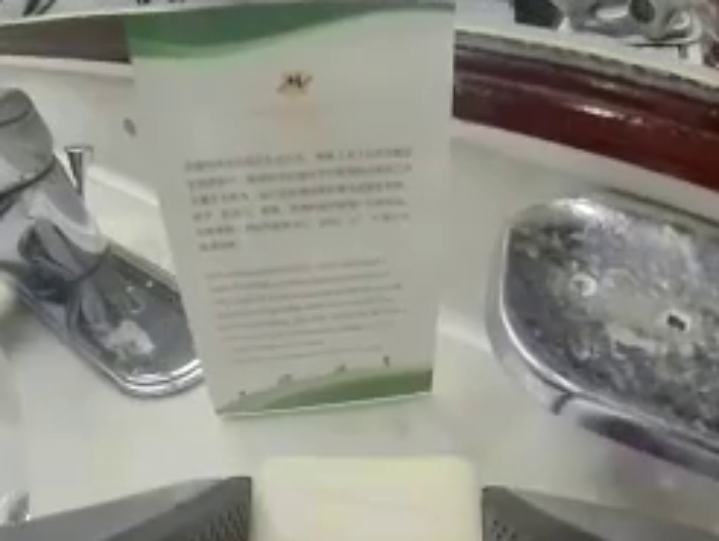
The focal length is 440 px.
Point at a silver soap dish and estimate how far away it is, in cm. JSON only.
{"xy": [676, 328], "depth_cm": 10.1}
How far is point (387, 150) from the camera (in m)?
0.132
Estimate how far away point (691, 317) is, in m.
0.104
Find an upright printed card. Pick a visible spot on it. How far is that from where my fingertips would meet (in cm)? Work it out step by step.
Where the fingertips would meet: at (340, 468), depth ~ 10.7 cm
Upright printed card: at (290, 206), depth ~ 13.5 cm
Forward = object depth - fingertip depth = 13.5 - 10.7 = 2.8 cm
Right of the fingertips ~ -1.7 cm
Down from the fingertips ~ -7.0 cm
Total distance = sqrt(forward**2 + right**2 + down**2) = sqrt(2.8**2 + (-1.7)**2 + (-7.0)**2) = 7.7 cm
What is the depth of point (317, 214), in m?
0.138
